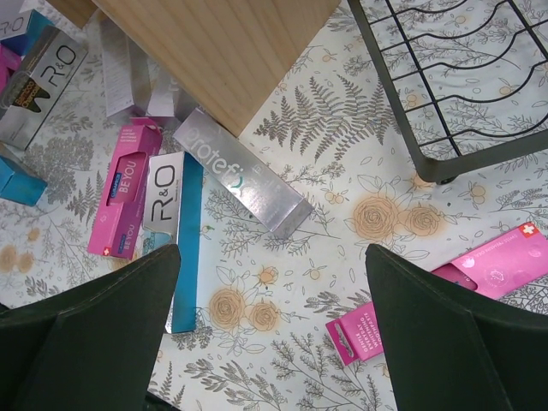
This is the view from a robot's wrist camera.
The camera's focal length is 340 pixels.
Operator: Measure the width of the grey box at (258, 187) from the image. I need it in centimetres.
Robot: 4.2 centimetres
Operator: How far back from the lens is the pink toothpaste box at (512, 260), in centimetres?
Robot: 23.8 centimetres
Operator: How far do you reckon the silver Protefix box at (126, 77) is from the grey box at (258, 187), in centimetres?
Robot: 24.9 centimetres
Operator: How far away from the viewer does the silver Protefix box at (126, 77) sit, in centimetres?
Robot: 42.2 centimetres
